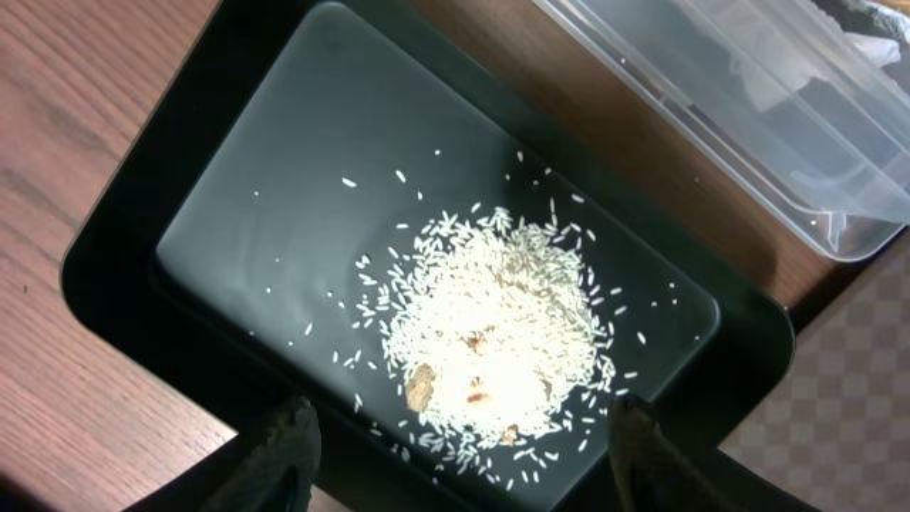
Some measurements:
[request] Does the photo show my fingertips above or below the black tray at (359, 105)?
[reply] below
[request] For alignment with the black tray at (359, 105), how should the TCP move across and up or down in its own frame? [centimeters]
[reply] 4.6 cm to the left, then 4.1 cm up
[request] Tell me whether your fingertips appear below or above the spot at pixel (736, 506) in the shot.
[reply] above
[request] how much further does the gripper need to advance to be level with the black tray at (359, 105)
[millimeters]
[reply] 152 mm
